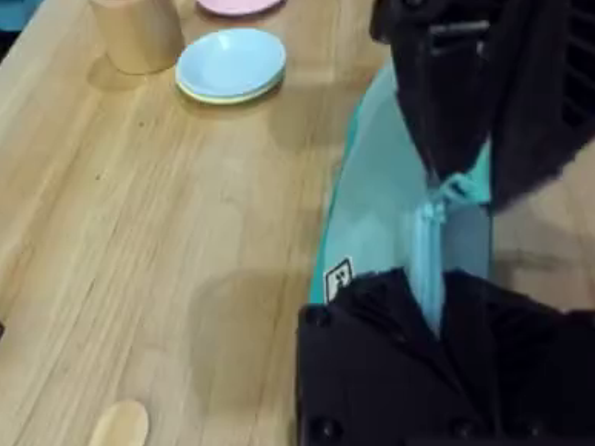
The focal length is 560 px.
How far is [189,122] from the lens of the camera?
38.9cm

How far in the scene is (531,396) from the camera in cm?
13.8

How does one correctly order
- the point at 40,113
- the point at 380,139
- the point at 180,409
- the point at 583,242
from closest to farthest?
the point at 380,139 < the point at 180,409 < the point at 583,242 < the point at 40,113

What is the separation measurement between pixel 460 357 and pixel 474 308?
0.065 feet

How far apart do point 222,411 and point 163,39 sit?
281 mm

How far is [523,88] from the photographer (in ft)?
0.543

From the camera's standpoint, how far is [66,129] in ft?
1.285

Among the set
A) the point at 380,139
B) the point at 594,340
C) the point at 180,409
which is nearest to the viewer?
the point at 594,340

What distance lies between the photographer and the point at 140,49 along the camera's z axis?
412mm

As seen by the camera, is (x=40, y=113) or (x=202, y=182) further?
(x=40, y=113)

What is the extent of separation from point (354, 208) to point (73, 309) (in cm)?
17.1

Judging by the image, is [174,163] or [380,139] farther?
[174,163]

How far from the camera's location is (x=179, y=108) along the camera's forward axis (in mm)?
398

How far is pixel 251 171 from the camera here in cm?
35.4

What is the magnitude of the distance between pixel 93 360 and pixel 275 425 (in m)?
0.099

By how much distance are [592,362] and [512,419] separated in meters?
0.031

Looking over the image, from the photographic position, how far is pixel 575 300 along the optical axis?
0.282 metres

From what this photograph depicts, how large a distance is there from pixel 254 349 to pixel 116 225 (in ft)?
0.397

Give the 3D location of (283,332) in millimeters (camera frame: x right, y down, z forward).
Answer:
(-7, 55, 280)

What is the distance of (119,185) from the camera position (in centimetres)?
35.4

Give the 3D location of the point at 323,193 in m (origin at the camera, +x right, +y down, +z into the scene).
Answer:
(0.016, -0.018, 0.339)

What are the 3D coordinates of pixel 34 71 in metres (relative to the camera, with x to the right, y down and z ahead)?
(-0.206, -0.118, 0.439)
